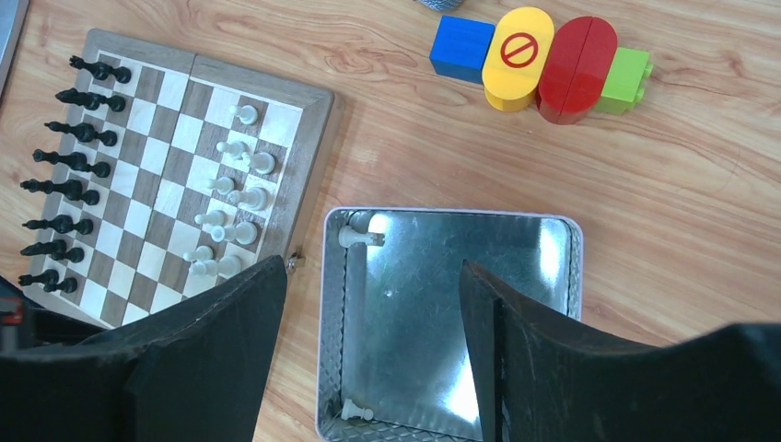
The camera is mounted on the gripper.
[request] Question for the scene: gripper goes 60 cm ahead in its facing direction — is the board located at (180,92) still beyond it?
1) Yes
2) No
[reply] 2
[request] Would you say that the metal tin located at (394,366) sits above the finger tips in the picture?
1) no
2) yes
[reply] 1
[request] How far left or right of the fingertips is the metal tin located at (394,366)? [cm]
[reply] 1.2 cm to the right
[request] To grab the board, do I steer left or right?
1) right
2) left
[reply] 2
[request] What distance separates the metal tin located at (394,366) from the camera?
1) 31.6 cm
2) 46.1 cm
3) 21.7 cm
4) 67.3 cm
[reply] 1
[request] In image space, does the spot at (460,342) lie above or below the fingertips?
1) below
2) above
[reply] 1
